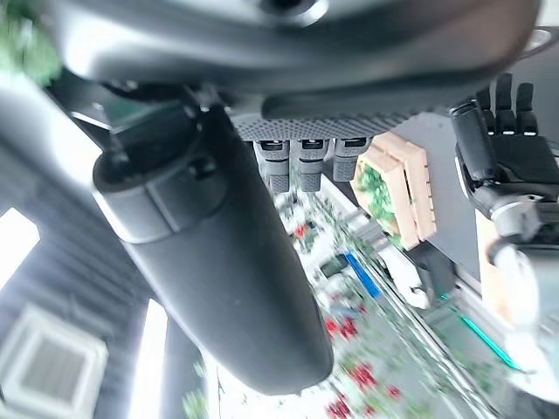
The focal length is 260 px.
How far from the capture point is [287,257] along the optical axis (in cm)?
7.8

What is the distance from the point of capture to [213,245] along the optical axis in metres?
0.064

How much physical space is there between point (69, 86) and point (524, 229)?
15.03 inches

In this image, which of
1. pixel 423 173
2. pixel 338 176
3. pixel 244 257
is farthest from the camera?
pixel 423 173

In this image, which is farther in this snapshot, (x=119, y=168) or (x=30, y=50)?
(x=30, y=50)

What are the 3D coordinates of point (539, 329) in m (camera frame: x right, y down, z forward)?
(0.260, 0.111, 0.254)

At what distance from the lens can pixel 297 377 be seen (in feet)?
0.269

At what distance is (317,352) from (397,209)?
0.858m

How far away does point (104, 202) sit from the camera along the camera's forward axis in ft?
0.186

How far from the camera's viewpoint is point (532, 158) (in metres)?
0.319

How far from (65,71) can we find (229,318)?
0.086 metres

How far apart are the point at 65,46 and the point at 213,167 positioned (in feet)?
0.103

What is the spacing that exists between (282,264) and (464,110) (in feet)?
1.235

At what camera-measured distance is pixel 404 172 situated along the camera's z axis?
2.519ft

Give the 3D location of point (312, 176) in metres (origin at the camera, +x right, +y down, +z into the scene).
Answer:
(0.025, -0.029, 0.187)

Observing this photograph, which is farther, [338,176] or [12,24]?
[338,176]

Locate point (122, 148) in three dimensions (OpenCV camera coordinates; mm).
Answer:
(-33, -14, 55)

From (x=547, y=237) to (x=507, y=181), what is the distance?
80 mm

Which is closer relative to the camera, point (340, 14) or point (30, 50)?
point (340, 14)

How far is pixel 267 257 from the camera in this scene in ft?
0.237

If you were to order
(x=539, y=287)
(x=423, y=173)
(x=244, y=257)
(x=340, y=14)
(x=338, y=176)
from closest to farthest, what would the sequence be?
1. (x=340, y=14)
2. (x=244, y=257)
3. (x=338, y=176)
4. (x=539, y=287)
5. (x=423, y=173)

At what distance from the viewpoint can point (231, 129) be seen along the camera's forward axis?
6.0 cm

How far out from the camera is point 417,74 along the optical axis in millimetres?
51
